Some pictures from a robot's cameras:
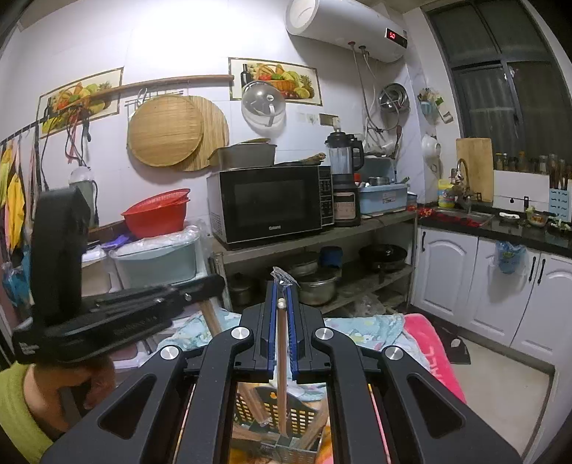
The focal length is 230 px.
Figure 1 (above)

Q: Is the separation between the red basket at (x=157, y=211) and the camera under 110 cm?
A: yes
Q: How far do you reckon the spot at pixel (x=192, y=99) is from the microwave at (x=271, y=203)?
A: 69.5 cm
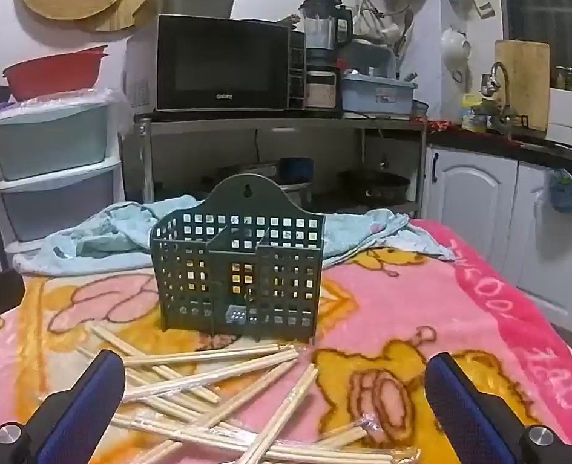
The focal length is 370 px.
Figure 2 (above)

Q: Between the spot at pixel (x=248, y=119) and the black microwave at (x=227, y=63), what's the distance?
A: 16.9 cm
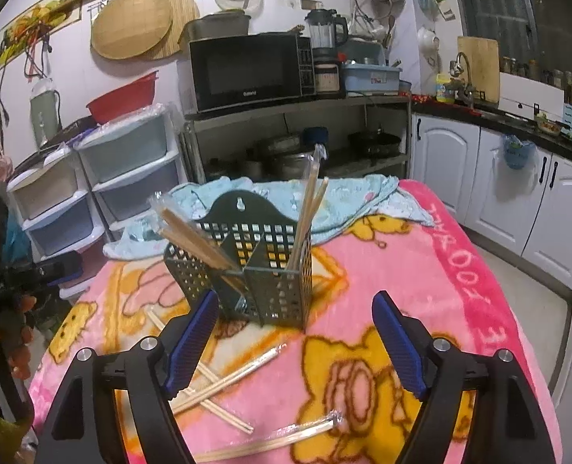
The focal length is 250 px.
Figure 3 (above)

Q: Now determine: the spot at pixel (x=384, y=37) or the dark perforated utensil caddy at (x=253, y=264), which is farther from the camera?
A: the spot at pixel (x=384, y=37)
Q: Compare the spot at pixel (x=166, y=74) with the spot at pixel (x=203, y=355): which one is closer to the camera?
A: the spot at pixel (x=203, y=355)
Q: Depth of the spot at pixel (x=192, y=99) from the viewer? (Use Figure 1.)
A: 90.9 cm
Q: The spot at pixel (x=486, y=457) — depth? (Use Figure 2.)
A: 6.5 cm
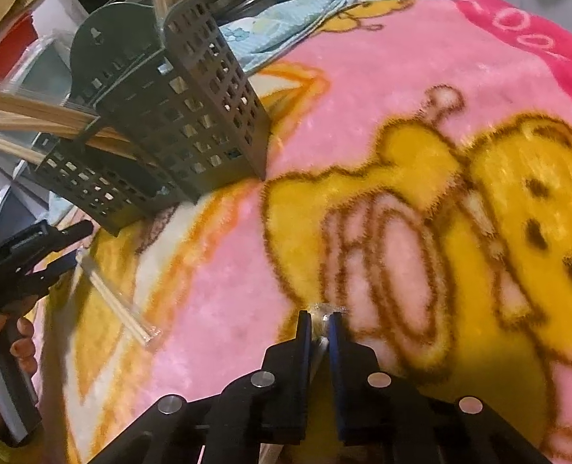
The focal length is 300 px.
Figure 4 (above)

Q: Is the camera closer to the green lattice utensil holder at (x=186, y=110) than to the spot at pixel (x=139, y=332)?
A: yes
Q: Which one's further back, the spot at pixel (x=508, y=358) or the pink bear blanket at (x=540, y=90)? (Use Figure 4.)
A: the pink bear blanket at (x=540, y=90)
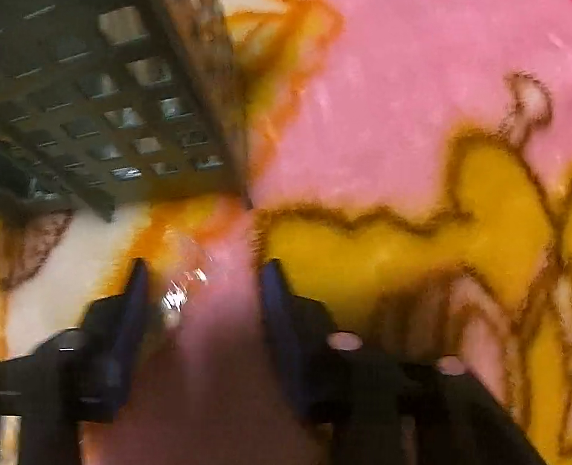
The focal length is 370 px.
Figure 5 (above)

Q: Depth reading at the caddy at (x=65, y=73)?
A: 6.5 cm
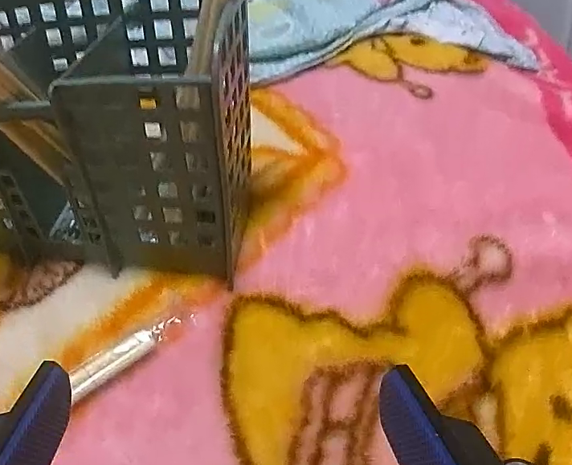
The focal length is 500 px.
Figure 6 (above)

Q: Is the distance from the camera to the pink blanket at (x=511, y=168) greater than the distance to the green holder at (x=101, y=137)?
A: yes
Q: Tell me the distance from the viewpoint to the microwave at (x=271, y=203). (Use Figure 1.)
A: 82.0 cm
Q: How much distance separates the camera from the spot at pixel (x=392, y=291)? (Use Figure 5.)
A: 11.8 cm
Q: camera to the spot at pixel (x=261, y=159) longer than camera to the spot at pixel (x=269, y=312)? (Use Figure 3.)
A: yes
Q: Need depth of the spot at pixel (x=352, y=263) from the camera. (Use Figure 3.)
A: 39.3 cm
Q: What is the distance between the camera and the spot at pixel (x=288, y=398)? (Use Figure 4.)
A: 7.2 cm
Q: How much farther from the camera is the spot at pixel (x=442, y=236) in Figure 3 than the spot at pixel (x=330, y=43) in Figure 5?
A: 25.7 cm
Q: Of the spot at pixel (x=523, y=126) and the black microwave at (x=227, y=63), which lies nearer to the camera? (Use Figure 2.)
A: the black microwave at (x=227, y=63)
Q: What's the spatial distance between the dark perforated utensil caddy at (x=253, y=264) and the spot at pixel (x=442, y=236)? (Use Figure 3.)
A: 36.5 cm
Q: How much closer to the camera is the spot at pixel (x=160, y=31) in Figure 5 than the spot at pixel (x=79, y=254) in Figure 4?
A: 21.8 cm
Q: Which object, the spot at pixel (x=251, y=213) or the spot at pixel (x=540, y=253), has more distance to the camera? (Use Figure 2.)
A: the spot at pixel (x=540, y=253)
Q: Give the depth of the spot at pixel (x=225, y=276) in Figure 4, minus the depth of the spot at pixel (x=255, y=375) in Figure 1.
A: 9.9 cm
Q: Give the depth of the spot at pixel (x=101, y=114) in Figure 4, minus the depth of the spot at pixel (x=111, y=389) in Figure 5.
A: 7.6 cm
